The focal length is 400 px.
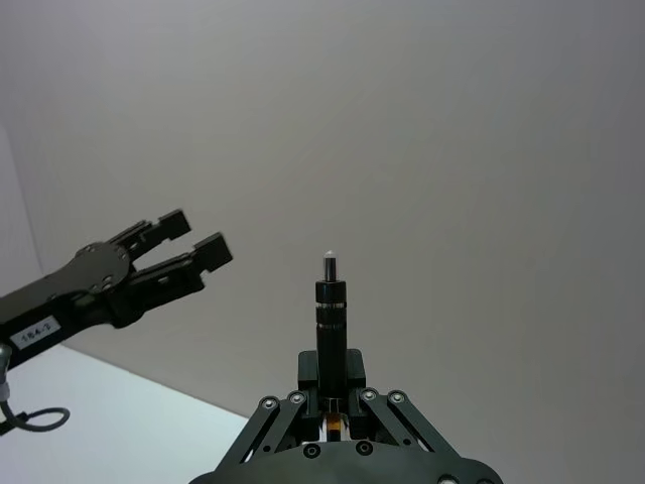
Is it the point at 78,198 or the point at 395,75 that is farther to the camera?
the point at 78,198

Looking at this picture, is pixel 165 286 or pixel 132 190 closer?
pixel 165 286

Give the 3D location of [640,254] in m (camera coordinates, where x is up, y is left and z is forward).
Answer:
(-0.009, -0.232, 0.285)

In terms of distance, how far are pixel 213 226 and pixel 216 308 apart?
0.380 feet

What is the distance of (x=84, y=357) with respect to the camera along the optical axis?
722 millimetres

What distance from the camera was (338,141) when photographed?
38.9cm

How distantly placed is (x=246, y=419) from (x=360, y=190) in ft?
1.214

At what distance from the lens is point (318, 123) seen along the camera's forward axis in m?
0.395

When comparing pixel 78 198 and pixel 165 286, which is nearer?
pixel 165 286

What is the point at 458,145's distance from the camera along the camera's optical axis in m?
0.333

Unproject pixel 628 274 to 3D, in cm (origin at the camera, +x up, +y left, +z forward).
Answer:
(-2.4, -22.9, 29.2)

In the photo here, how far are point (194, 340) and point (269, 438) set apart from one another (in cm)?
50.8

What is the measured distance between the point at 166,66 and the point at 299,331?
358 millimetres

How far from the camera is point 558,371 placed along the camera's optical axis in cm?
33.4

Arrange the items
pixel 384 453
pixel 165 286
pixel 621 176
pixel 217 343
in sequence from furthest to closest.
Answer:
pixel 217 343, pixel 621 176, pixel 165 286, pixel 384 453

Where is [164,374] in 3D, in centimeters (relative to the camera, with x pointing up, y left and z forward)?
(-21.6, 25.5, 64.5)

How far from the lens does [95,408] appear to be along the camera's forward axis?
1.976 feet

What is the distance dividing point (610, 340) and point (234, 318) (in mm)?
406

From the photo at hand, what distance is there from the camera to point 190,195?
0.510 metres

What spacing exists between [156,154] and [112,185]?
117 millimetres

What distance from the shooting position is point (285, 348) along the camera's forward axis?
493 mm

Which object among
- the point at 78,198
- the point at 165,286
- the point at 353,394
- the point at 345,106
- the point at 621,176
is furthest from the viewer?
the point at 78,198

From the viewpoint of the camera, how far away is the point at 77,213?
2.149 feet
